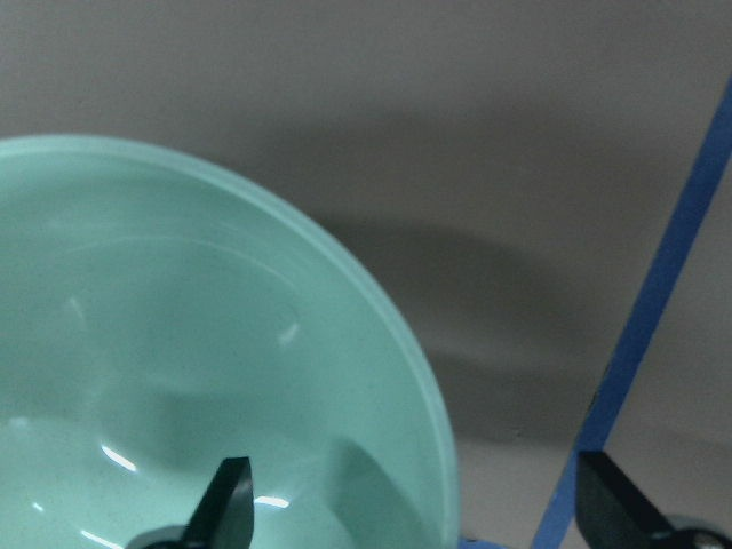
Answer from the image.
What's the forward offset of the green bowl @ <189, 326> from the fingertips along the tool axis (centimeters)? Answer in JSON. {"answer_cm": 0.9}
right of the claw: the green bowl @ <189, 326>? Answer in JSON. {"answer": false}
